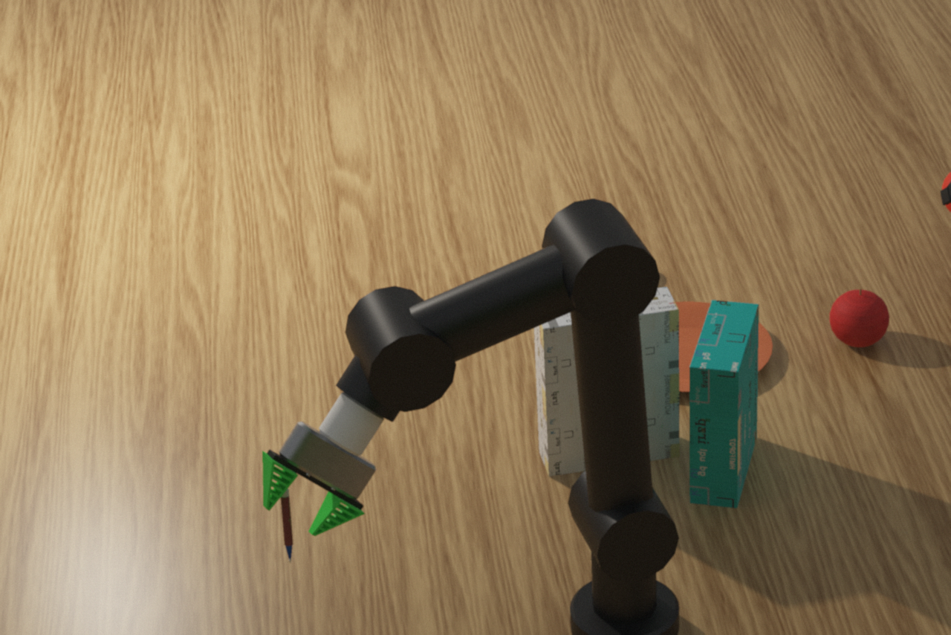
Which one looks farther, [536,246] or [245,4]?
[245,4]

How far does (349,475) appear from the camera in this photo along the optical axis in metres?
2.586

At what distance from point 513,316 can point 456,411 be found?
0.686m

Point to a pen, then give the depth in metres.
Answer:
(287, 523), 2.585 metres

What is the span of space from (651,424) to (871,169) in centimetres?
84.1

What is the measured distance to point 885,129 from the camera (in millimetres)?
3816

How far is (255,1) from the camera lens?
4351mm

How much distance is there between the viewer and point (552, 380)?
2.990 meters

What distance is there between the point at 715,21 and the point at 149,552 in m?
1.666

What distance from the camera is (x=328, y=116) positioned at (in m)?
3.949

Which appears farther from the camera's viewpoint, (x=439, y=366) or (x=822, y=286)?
(x=822, y=286)

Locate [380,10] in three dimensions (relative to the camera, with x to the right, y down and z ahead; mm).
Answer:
(-169, -541, 4290)

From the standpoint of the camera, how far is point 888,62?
4.017 m

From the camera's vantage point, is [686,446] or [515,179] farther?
[515,179]

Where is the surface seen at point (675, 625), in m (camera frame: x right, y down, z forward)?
(0.228, 0.350, 2.765)

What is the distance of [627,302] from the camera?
2510 millimetres

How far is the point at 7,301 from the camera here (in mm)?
3497

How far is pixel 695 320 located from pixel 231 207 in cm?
78.2
